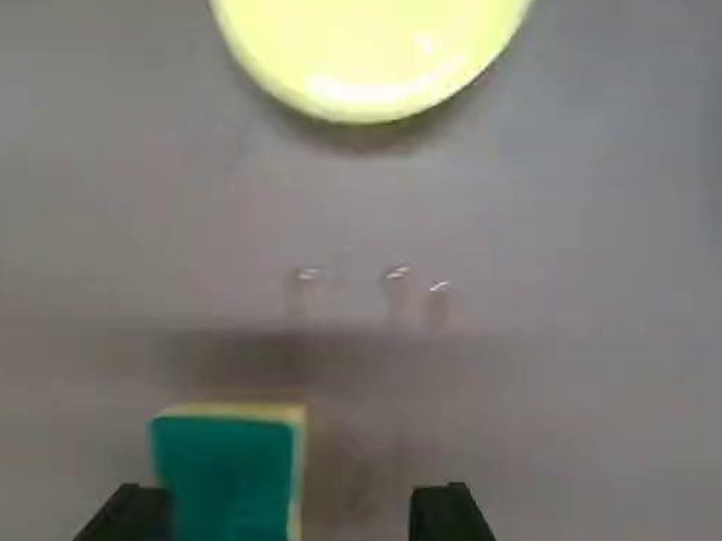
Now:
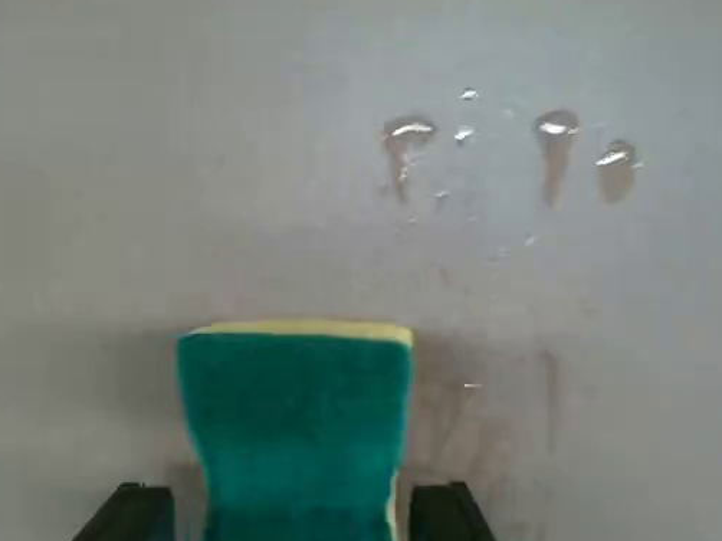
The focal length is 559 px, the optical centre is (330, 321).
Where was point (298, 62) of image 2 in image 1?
[230, 230]
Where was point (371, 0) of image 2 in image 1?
[277, 192]
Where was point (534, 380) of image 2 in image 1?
[389, 438]
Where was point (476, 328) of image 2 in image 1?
[351, 404]
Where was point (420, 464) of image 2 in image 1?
[316, 492]
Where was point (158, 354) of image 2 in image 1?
[141, 418]
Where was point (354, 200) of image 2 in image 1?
[268, 320]
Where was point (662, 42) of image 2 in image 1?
[464, 223]
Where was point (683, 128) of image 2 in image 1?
[480, 278]
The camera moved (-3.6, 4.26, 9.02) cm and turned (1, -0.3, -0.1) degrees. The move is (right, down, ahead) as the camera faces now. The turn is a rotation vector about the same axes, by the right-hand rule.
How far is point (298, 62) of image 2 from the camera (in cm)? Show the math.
Match in image 1: (230, 230)
Lens distortion: small
Corrected for the turn = (230, 230) rotated by (-1, 0.3, 0.1) degrees = (233, 240)
Shift in y = 240 - 62 = 178 px
Pixels from centre = 240 - 321 = -81 px
Depth = (focal length * move down - pixels from centre * move ahead) / shift = (559 * 4.26 - (-81) * 9.02) / 178 = (2381.34 - (-730.62)) / 178 = 3111.96 / 178 = 17.5 cm
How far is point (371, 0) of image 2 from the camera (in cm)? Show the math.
Match in image 1: (277, 192)
Lens distortion: small
Corrected for the turn = (277, 192) rotated by (-1, 0.3, 0.1) degrees = (280, 202)
Shift in y = 202 - 0 = 202 px
Pixels from centre = 202 - 321 = -119 px
Depth = (focal length * move down - pixels from centre * move ahead) / shift = (559 * 4.26 - (-119) * 9.02) / 202 = (2381.34 - (-1073.38)) / 202 = 3454.72 / 202 = 17.1 cm
